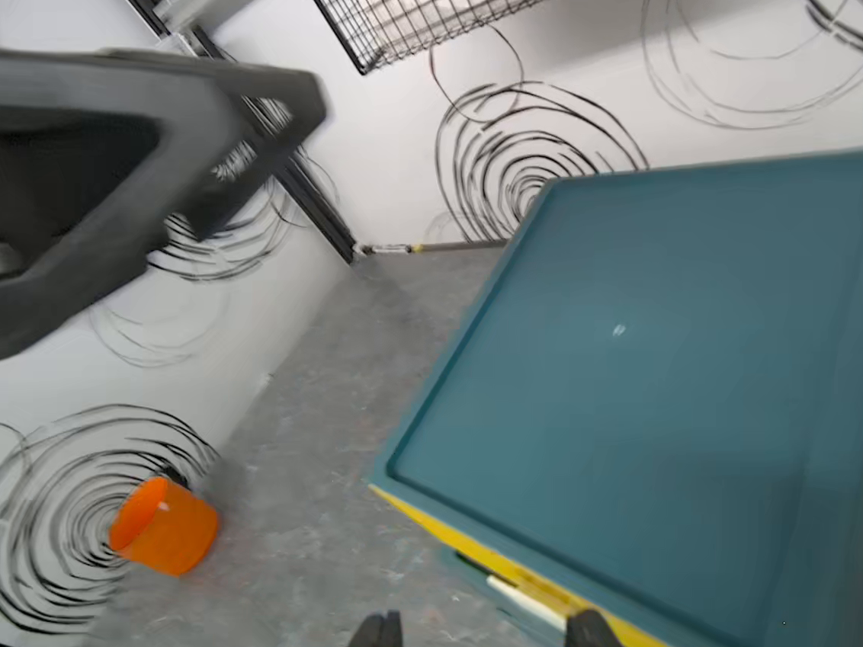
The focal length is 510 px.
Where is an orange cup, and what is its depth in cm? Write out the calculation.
Position in the image: (162, 525)
Opposite edges: (123, 506), (208, 551)
Apparent size = √((208 − 123)² + (551 − 506)²) = 96 px
Physical size ≈ 11.6 cm
Depth = focal length × physical size ÷ apparent size = 510 × 11.6 ÷ 96 = 61.6 cm
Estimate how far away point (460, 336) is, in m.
0.28
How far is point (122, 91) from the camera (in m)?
0.11
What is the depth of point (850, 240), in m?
0.19
